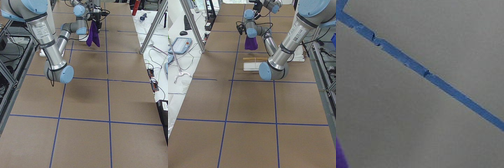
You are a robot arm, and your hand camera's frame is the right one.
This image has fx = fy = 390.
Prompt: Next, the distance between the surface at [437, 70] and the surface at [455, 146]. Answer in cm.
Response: 9.9 cm

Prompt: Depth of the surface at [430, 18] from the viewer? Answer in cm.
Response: 42.9 cm

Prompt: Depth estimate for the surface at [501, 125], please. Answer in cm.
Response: 52.1 cm

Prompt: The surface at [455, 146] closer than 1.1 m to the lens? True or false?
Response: true

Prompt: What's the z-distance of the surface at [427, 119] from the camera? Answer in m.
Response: 0.452 m

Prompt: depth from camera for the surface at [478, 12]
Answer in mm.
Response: 466 mm

